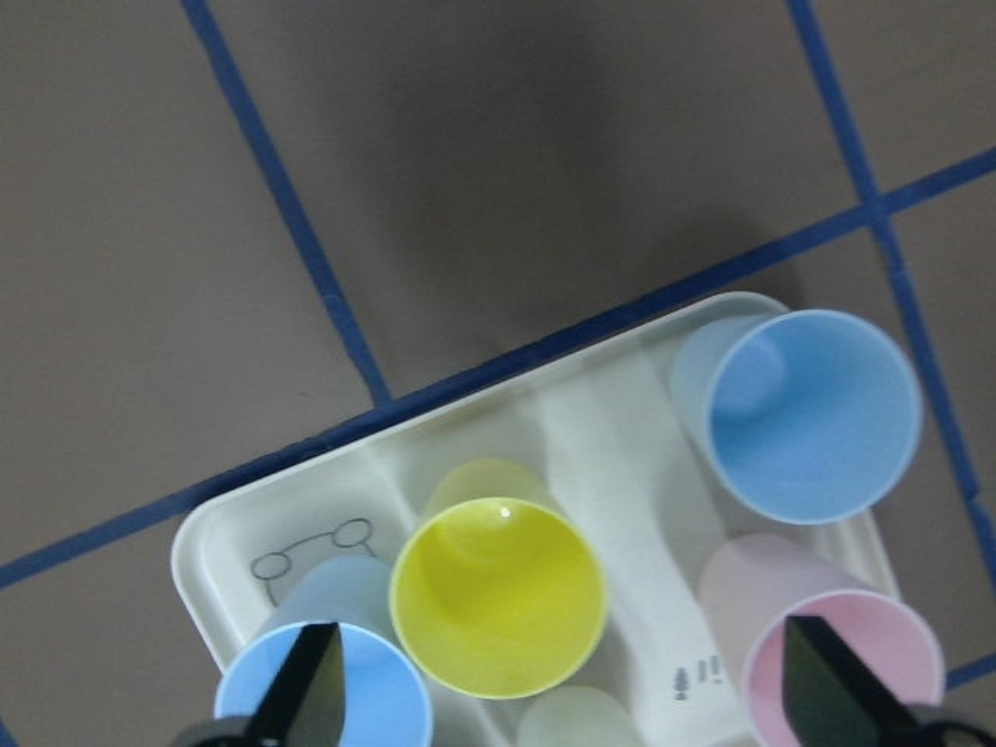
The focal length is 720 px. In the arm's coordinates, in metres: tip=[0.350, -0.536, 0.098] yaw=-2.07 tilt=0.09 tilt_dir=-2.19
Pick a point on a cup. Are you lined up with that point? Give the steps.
Cup: pixel (800, 405)
Where the gripper would land: (510, 488)
Error right in the picture ≈ 0.117 m
Error up in the picture ≈ 0.027 m
Picture right, in the arm's axes = (cos(yaw), sin(yaw)) = (cos(-2.07), sin(-2.07)) = (-0.479, -0.878)
Picture up, in the arm's axes = (-sin(yaw), cos(yaw)) = (0.878, -0.479)
Move = error right * picture right + error up * picture up = 0.117 * (-0.479, -0.878) + 0.027 * (0.878, -0.479) = (-0.032, -0.116) m
Goal = tip + move = (0.350, -0.536) + (-0.032, -0.116) = (0.318, -0.652) m
Length of the move = sqrt((-0.032)^2 + (-0.116)^2) = 0.120 m
Lined up (within 0.02 m)? 0.120 >= 0.02, so no
